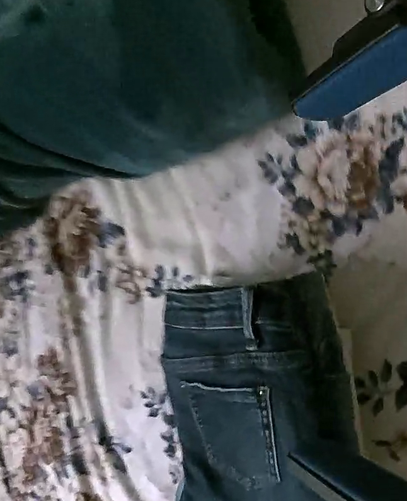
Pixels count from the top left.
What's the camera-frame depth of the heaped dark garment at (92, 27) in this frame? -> 13.3 in
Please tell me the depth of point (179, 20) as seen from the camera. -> 12.3 in
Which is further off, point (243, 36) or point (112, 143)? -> Point (112, 143)
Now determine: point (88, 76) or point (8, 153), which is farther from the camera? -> Point (8, 153)
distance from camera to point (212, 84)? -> 13.4 in
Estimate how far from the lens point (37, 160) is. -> 18.5 in
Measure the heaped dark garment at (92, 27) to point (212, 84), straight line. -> 5.5 in
